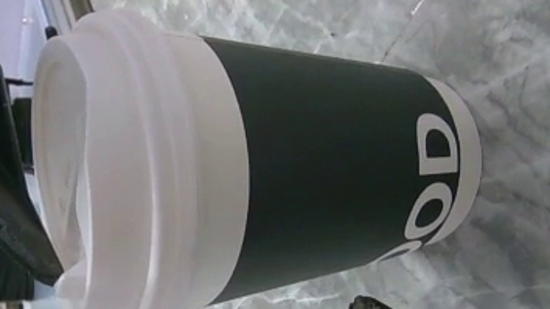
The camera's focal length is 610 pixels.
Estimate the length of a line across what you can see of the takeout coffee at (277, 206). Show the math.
Actual size ≈ 13.0 cm
Endpoints: (32, 156), (437, 240)
Size in pixels = √((437 − 32)² + (240 − 156)²) = 414 px
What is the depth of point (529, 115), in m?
0.177
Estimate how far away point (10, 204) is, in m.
0.156
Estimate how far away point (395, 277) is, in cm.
23.3
